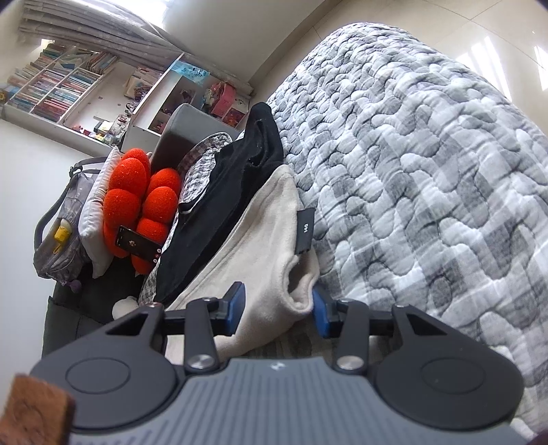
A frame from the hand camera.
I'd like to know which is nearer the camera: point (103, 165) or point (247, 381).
Point (247, 381).

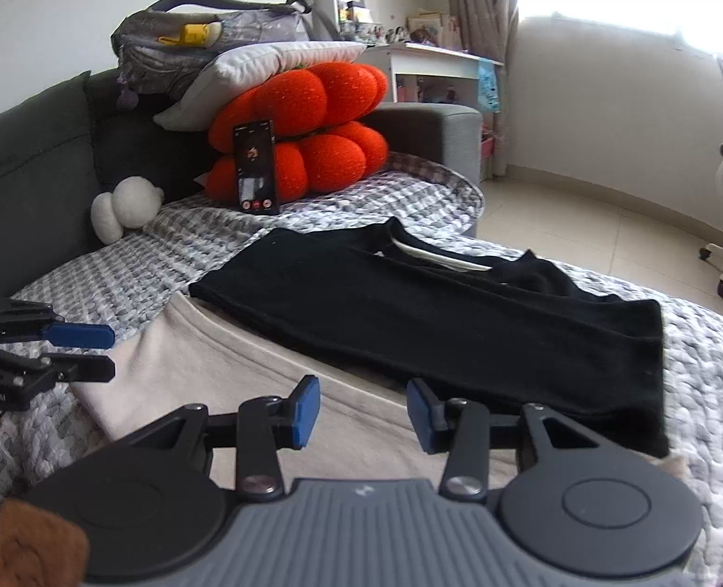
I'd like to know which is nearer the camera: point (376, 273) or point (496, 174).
Point (376, 273).

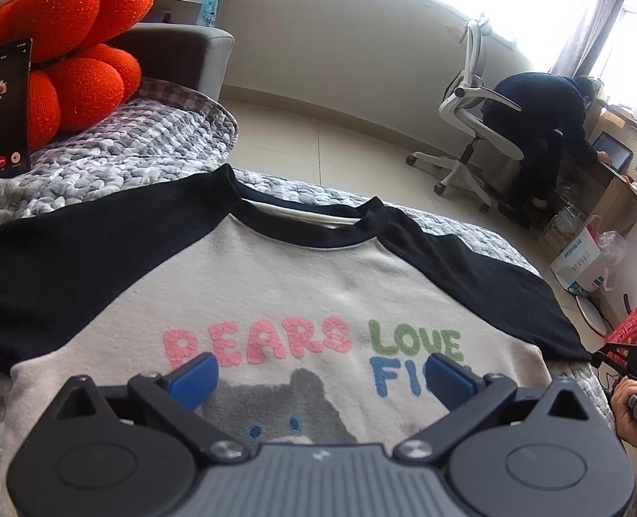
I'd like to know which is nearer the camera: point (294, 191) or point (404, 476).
Point (404, 476).

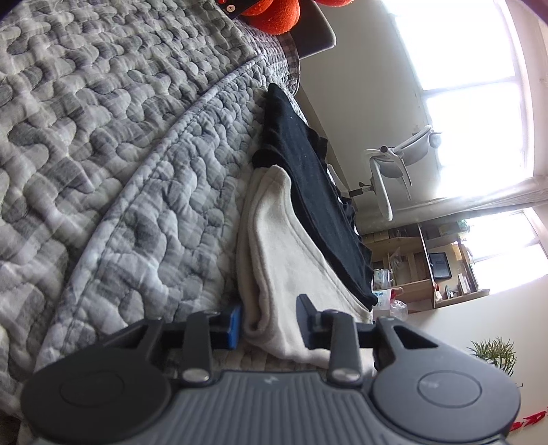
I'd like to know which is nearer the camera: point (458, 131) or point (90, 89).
Point (90, 89).

